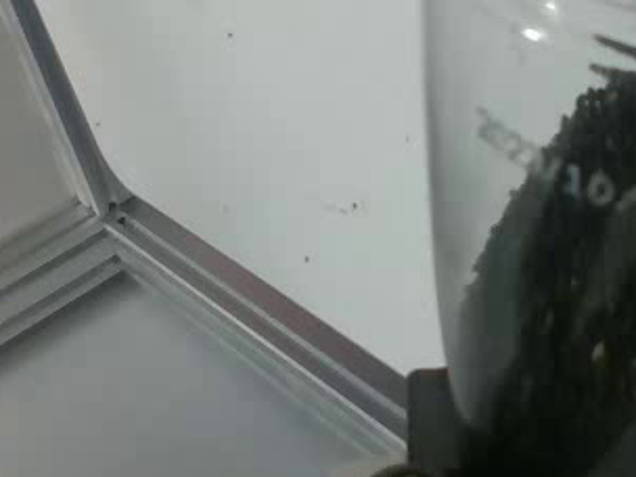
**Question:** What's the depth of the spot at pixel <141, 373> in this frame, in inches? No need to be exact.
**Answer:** Somewhere near 41 inches.

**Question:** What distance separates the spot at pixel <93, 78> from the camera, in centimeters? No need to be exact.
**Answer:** About 82 centimeters.

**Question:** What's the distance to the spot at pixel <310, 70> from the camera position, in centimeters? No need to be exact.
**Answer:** The depth is 56 centimeters.

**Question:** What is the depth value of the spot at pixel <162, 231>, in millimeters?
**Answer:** About 1103 millimeters.

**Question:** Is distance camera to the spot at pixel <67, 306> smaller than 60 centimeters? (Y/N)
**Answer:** N.

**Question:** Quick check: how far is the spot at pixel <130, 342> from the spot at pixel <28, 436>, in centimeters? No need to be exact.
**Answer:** The distance is about 12 centimeters.

